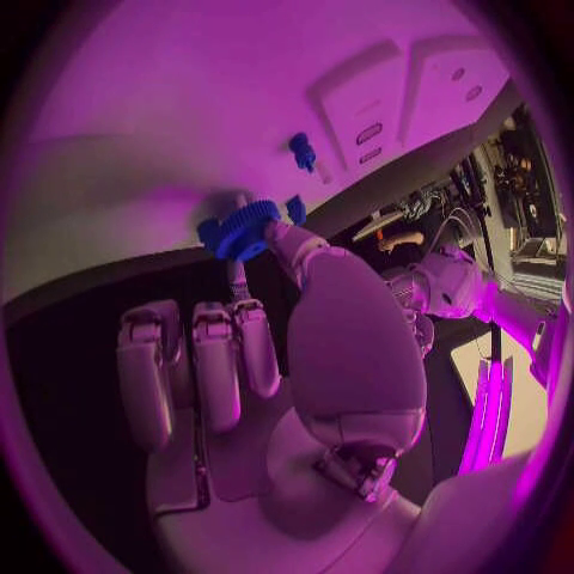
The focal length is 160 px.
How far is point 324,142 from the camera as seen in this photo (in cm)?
10.2

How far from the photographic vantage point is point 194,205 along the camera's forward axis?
10.4 cm

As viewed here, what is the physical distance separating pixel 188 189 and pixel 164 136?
41 millimetres

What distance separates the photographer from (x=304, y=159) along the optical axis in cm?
9.1

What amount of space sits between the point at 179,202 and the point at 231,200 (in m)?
0.044

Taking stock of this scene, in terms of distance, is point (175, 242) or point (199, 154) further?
point (175, 242)

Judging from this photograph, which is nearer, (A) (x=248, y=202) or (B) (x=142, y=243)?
(B) (x=142, y=243)

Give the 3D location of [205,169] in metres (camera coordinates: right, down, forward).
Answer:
(-0.046, -0.056, 0.080)

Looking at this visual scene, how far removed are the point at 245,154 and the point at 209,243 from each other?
0.231 feet

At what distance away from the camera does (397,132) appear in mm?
97

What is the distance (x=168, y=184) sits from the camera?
0.072m

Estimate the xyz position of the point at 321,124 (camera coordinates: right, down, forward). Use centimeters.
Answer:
(2.5, -8.4, 8.3)

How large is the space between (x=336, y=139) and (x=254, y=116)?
0.063 metres

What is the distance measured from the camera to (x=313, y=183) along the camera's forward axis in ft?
0.528

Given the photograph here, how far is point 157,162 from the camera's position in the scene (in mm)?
56

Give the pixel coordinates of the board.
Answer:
(181, 97)

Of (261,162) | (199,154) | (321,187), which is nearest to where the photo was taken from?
(199,154)

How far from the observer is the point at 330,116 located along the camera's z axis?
0.232 ft

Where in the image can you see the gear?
(245,231)
